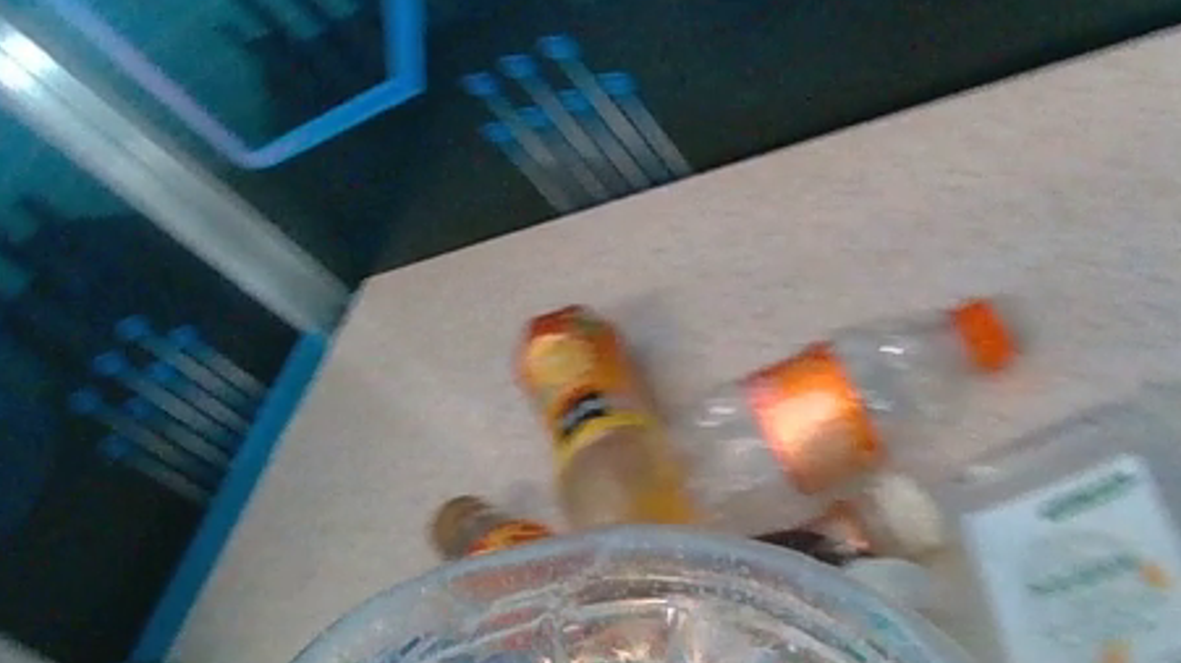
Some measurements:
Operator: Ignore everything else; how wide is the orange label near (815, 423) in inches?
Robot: About 1.7 inches
